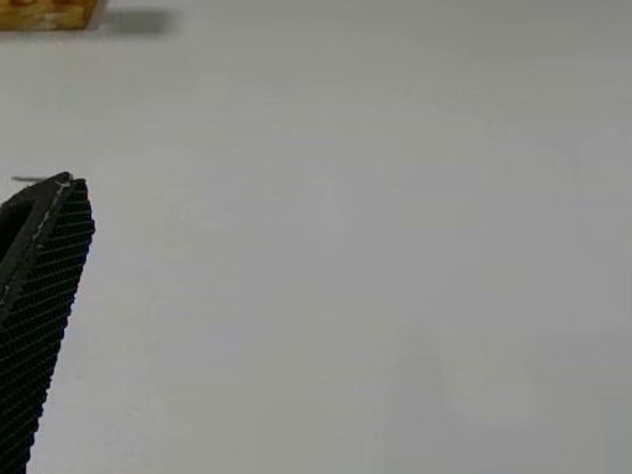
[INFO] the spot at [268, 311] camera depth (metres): 0.363
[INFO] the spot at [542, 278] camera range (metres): 0.398
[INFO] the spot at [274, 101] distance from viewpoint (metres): 0.507
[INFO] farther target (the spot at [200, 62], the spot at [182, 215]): spot at [200, 62]
